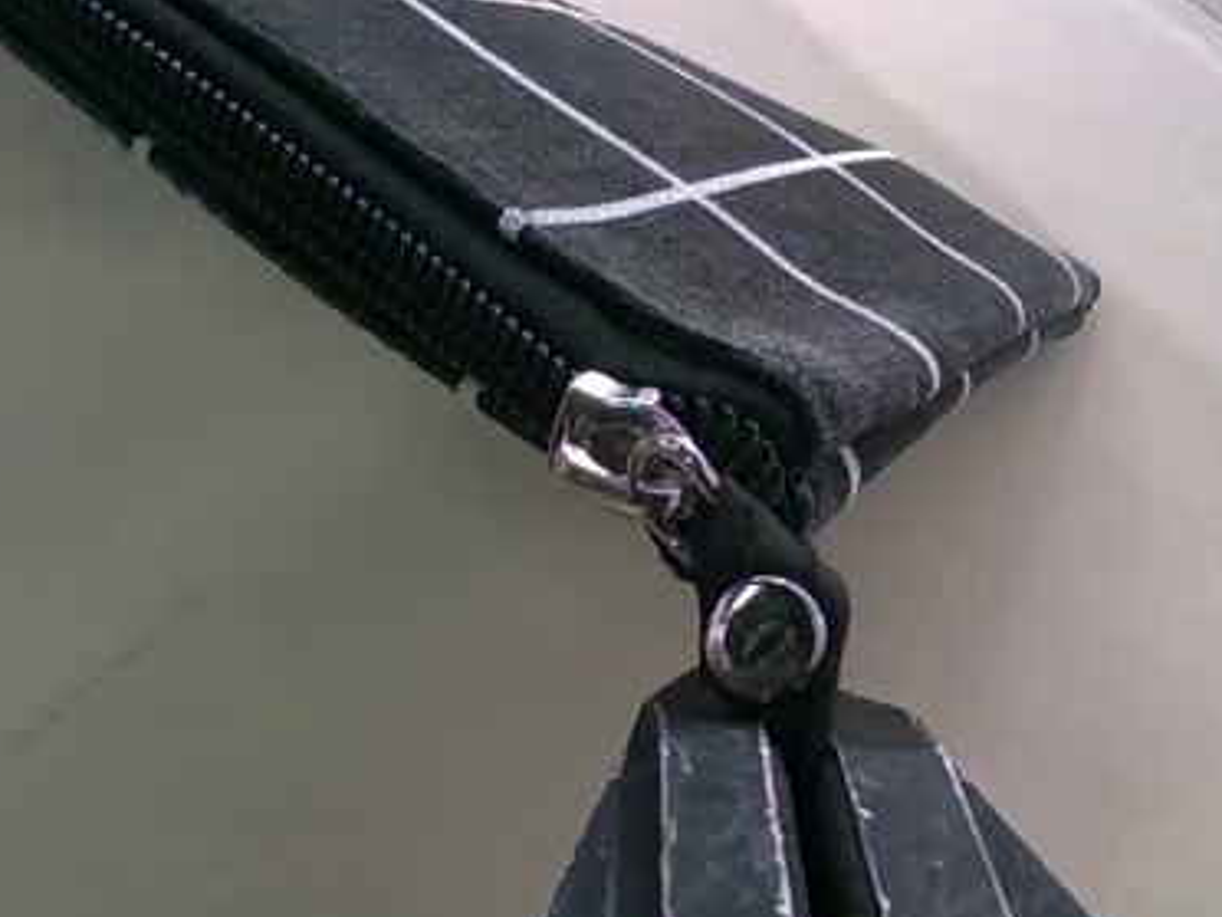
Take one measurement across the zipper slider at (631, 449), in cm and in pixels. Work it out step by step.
Real size: about 1.2 cm
Endpoints: (566, 401), (701, 501)
Size in the image = sqrt((701 - 566)^2 + (501 - 401)^2) = 168 px
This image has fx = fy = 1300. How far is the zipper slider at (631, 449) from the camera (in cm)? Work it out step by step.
Distance = focal length * real size / size in the image = 1300 * 1.2 / 168 = 9.3 cm
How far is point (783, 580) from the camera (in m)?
0.084
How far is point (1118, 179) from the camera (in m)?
0.209
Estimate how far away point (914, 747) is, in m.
0.080
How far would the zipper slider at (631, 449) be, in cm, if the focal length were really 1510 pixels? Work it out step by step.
Distance = focal length * real size / size in the image = 1510 * 1.2 / 168 = 10.8 cm
